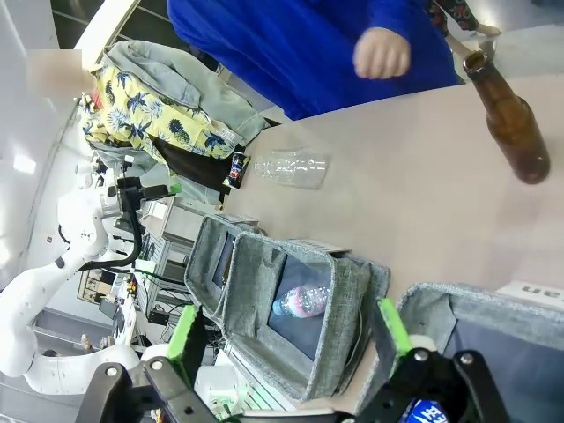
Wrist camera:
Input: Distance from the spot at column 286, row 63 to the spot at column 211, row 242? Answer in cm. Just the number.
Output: 56.5
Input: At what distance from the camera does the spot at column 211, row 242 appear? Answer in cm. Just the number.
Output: 94.7
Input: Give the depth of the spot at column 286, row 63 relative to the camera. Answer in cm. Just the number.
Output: 61.7
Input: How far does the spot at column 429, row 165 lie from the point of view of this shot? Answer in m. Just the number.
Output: 0.441
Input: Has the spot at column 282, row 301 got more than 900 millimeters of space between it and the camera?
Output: No.
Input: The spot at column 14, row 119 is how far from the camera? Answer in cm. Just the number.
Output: 247.2
